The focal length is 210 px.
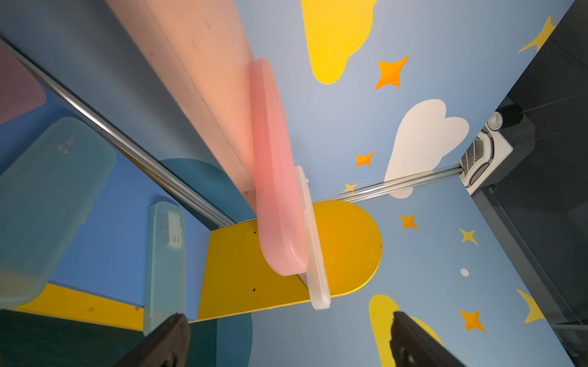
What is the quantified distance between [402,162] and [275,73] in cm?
51.2

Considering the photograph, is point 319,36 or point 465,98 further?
point 465,98

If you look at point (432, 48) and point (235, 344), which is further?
point (235, 344)

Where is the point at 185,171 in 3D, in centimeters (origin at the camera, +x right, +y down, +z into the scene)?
(-29.0, -7.3, 56.8)

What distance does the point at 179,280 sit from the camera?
0.375 m

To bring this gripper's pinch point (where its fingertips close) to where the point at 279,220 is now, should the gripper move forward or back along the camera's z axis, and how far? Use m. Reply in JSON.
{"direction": "forward", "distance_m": 0.038}

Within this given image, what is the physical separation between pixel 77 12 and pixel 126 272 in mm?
343

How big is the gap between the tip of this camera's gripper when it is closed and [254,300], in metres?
0.352

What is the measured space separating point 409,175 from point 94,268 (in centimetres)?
86.5

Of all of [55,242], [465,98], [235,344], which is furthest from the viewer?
[235,344]

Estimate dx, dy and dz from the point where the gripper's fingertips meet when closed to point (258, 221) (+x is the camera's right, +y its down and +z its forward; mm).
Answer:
(-21, -37, 42)

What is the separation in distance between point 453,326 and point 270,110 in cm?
75.7

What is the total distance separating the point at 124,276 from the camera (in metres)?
0.303

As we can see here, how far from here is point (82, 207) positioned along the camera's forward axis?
252mm

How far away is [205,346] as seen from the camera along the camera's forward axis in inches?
24.87

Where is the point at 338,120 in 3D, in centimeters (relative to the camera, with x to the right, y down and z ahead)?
(11.6, -17.9, 49.6)

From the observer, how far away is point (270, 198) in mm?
138

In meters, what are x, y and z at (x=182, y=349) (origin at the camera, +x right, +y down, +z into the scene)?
(-0.047, 0.062, 0.090)

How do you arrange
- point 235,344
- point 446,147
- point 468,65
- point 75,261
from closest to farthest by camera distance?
1. point 75,261
2. point 468,65
3. point 446,147
4. point 235,344

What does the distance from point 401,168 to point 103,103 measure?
806 millimetres

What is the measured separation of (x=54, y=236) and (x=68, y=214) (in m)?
0.027

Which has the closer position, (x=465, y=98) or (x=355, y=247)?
(x=355, y=247)

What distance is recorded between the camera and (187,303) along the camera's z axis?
406 mm

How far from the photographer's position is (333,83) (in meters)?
0.413

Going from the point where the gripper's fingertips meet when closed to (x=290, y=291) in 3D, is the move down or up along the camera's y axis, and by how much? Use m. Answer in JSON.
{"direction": "down", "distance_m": 0.117}

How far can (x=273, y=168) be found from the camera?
14.7 cm

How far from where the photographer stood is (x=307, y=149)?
22.42 inches
